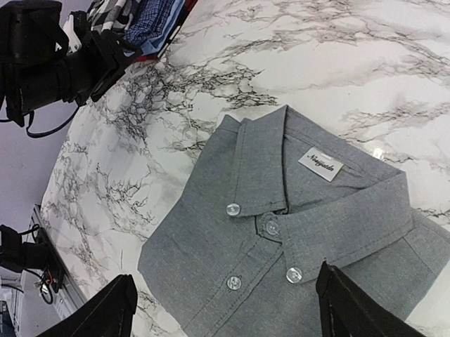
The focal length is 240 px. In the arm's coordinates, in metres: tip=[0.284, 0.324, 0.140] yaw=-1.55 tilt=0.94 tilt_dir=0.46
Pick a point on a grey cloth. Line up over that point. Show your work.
Grey cloth: at (355, 221)
Going straight down, the gripper lands at: (283, 271)
Gap right in the picture ≈ 0.058 m
Gap up in the picture ≈ 0.031 m
Picture right, in the arm's axes = (cos(yaw), sin(yaw)) = (cos(-1.55), sin(-1.55)) = (0.021, -1.000)
Picture up, in the arm's axes = (-sin(yaw), cos(yaw)) = (1.000, 0.021)
Move = gap right · picture right + gap up · picture up = 0.058 · (0.021, -1.000) + 0.031 · (1.000, 0.021) = (0.032, -0.057) m
Target = tip + move = (0.284, 0.324) + (0.032, -0.057) = (0.316, 0.267) m
Distance to move = √(0.032² + (-0.057)²) = 0.065 m
Lined up to begin with (within 0.02 m)? 0.065 ≥ 0.02, so no
